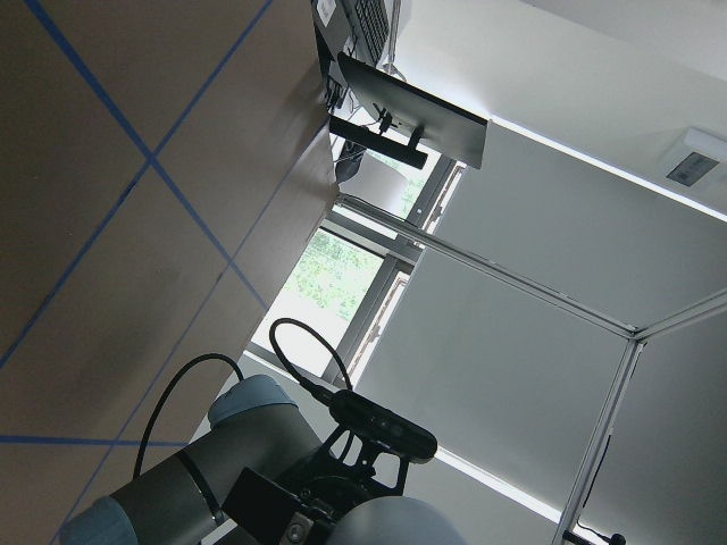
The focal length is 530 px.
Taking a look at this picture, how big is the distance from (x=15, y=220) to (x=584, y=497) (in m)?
1.30

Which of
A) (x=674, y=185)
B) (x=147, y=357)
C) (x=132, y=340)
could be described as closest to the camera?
(x=132, y=340)

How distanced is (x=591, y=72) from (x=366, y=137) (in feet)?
4.33

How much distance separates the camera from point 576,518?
1.27 metres

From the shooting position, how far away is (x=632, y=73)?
79.08 inches

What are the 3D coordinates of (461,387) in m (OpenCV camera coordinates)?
(0.394, 0.453, 2.114)

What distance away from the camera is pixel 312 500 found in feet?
1.16

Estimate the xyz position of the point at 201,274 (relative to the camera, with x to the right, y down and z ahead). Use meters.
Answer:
(-0.299, -0.001, 0.973)

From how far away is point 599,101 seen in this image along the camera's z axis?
2.20m

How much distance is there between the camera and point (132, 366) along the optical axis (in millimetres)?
898

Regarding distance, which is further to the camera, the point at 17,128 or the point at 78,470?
the point at 78,470

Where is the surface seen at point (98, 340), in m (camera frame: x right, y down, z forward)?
(-0.389, 0.096, 0.773)

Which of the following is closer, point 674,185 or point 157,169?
point 157,169

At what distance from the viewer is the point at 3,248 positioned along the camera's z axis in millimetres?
541

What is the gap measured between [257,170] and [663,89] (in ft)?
5.78

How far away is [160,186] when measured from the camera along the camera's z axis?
73.8cm

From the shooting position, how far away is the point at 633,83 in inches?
80.57

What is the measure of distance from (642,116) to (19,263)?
2.29 metres

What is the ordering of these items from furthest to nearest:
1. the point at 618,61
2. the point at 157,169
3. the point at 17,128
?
the point at 618,61 → the point at 157,169 → the point at 17,128

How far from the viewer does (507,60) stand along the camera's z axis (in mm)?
2247

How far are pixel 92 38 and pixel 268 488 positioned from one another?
464 millimetres

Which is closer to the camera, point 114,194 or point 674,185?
point 114,194

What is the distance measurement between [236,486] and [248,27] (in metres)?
0.64
